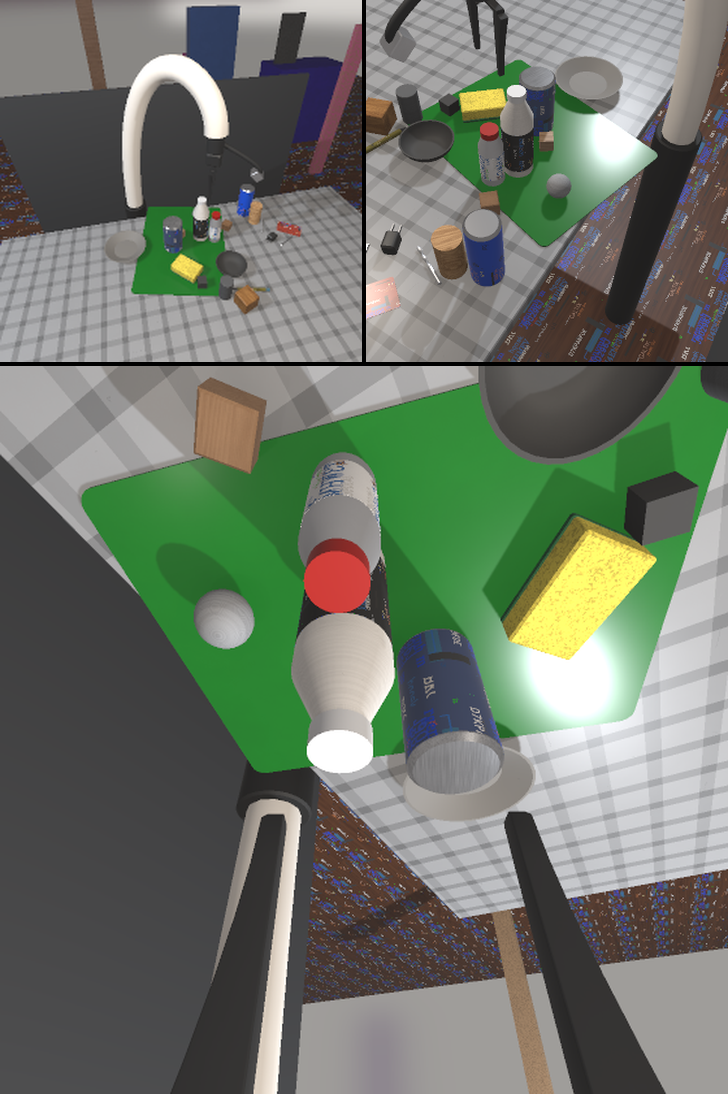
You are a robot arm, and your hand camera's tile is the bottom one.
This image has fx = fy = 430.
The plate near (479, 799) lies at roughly 0.519 m from the camera.
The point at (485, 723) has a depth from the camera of 0.284 m.
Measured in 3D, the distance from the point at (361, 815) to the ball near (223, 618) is 0.336 m.
